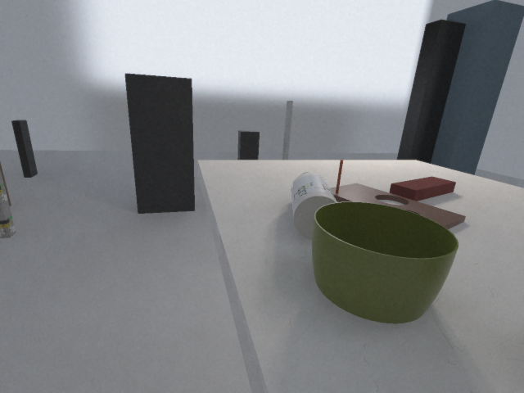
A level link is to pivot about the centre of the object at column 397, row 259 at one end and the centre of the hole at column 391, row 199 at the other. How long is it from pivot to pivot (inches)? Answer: 9.2
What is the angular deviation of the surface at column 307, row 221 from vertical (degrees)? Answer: 0
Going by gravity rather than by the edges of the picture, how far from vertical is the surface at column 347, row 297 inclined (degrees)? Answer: 11
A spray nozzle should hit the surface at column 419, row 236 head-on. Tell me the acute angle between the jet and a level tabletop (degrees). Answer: 3
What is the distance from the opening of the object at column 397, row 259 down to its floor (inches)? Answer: 1.9
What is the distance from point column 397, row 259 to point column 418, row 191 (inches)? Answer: 12.9
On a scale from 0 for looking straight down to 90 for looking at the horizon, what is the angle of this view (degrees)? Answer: 71
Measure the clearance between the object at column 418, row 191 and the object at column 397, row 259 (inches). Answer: 8.8
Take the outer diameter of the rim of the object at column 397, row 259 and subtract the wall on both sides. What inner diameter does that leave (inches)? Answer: 3.9
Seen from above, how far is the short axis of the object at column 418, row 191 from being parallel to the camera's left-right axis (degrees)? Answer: 56
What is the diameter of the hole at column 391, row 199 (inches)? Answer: 1.9
